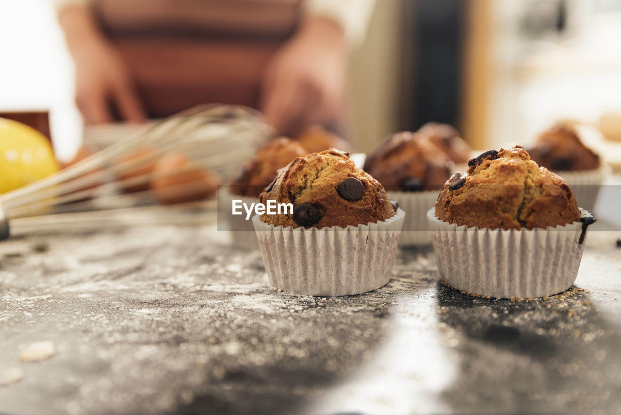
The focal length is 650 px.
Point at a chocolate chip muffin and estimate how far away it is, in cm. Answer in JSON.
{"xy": [506, 194], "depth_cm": 28.6}
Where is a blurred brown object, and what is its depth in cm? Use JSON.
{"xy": [181, 180], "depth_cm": 47.2}
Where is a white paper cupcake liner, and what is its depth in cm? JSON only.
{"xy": [508, 257], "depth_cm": 28.4}
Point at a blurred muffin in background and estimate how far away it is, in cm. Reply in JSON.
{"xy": [411, 180], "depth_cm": 37.8}
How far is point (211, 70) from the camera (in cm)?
70.2
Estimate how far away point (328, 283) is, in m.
0.298
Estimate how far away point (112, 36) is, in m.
0.693
